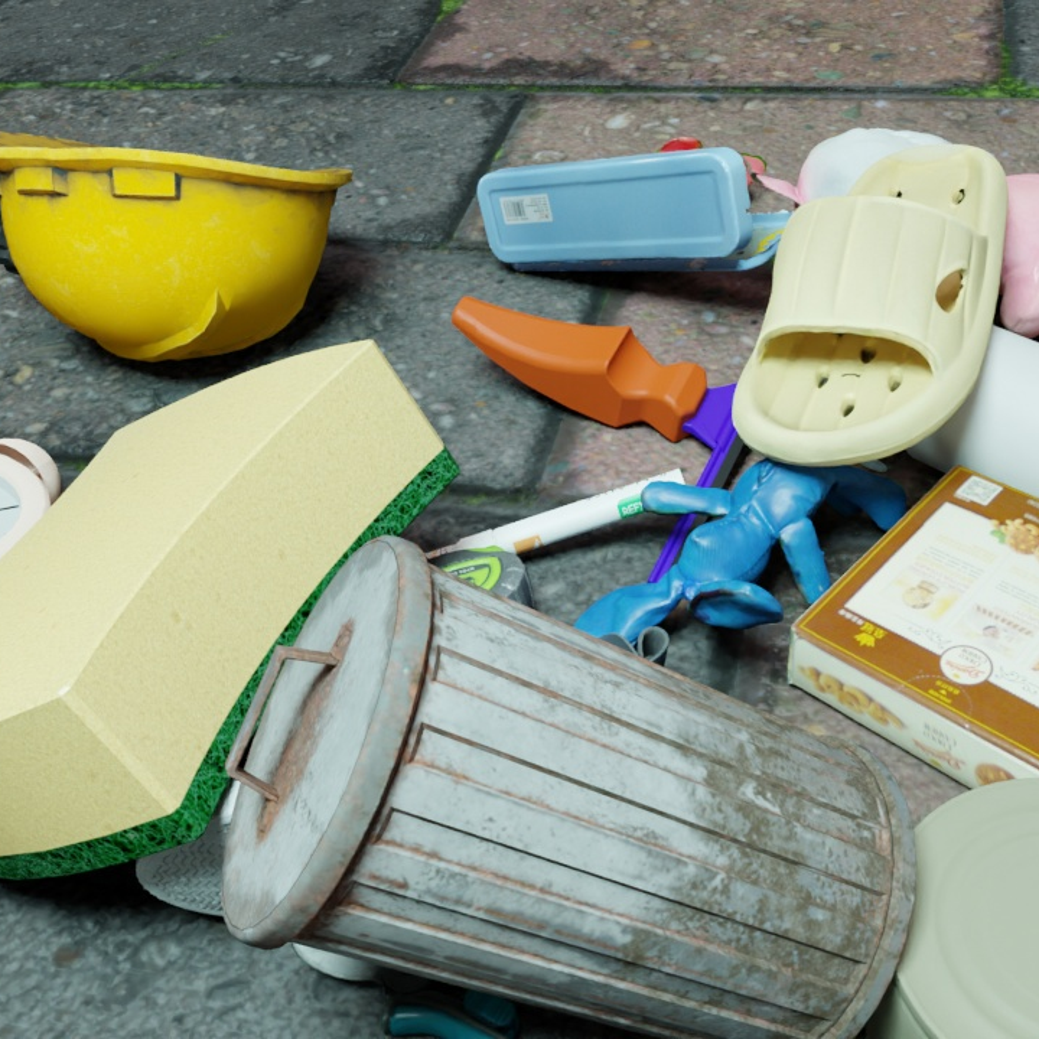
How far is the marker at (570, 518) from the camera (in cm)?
67.8
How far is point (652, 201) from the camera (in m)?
0.80
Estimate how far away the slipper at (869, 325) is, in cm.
66.3
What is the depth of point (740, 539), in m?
0.59
